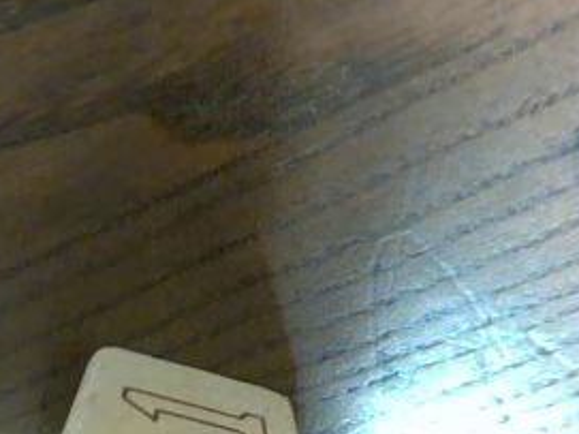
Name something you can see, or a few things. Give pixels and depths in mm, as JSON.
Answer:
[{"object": "block", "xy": [174, 417], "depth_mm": 86}, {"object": "wooden table", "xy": [473, 93], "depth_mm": 95}]

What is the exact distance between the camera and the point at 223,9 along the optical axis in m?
0.088

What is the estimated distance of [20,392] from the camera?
9.7 centimetres

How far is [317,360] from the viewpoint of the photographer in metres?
0.101

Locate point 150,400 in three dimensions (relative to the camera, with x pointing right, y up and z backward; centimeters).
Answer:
(-1.8, -2.4, -8.8)

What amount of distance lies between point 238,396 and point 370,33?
51 millimetres

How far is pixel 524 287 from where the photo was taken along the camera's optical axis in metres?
0.102

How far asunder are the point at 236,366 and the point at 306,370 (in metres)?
0.010

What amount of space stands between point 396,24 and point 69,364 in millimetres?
64

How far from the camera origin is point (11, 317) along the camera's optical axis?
94 mm

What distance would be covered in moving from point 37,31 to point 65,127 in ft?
0.042

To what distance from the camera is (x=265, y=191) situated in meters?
0.094

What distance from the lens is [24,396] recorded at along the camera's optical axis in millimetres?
97

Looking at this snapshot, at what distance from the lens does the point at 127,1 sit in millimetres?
87

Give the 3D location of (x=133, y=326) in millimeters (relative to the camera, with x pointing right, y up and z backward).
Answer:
(-22, -16, -96)
